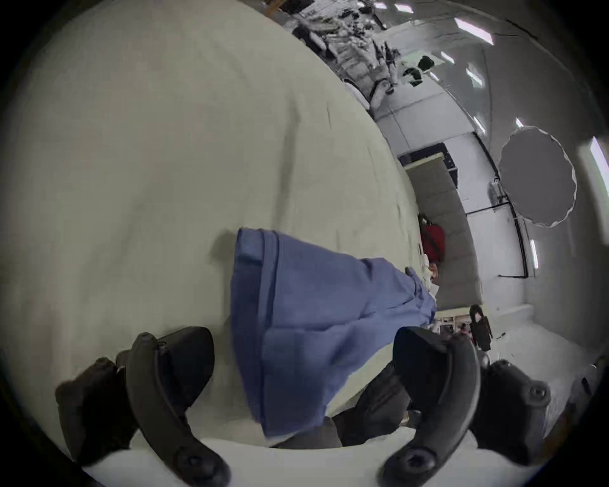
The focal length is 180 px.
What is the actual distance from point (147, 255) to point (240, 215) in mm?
71

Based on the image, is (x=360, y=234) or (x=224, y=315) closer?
(x=224, y=315)

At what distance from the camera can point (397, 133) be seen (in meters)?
2.449

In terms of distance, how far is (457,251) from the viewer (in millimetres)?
877

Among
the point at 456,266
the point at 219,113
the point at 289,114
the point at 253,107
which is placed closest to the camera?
the point at 219,113

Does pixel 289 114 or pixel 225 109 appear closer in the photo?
pixel 225 109

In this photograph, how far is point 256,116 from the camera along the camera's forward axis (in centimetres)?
16.1

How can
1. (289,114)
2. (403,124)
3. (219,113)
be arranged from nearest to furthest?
(219,113), (289,114), (403,124)

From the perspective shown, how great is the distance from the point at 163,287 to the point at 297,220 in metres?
0.125

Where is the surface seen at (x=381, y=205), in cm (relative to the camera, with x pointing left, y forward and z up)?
(-18.6, 40.6, 9.4)

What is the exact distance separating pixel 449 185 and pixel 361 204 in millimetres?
1206

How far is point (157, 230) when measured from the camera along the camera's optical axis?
81 millimetres

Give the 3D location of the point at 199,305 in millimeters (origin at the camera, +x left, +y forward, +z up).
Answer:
(62, 91, -36)

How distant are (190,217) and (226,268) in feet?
0.132

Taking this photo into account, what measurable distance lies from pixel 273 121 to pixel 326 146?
110mm

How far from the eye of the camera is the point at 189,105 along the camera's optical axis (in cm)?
10.4

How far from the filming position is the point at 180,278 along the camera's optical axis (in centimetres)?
8.6

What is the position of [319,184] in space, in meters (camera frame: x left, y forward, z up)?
(-0.019, 0.215, 0.074)

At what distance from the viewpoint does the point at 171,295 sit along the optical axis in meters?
0.080

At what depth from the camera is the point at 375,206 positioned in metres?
0.363

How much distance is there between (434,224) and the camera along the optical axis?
969 mm

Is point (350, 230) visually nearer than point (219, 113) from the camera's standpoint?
No

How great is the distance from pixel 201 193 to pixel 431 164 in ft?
5.157
